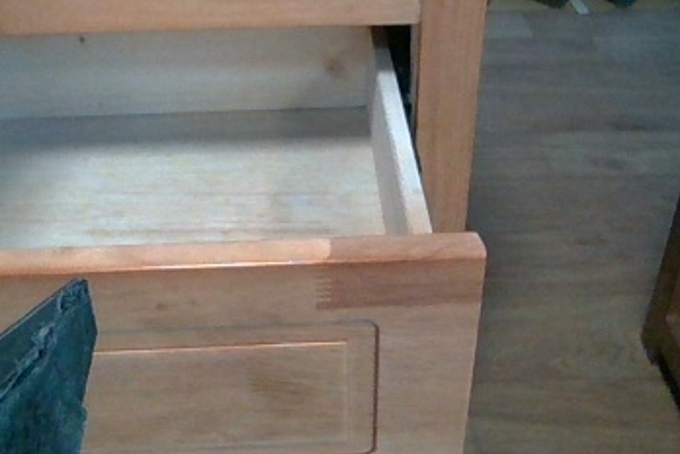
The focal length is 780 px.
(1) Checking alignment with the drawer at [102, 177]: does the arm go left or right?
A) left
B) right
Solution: A
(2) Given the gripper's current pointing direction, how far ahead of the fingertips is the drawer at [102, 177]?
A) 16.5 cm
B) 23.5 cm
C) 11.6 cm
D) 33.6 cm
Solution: D
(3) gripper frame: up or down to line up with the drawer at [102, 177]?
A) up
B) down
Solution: B
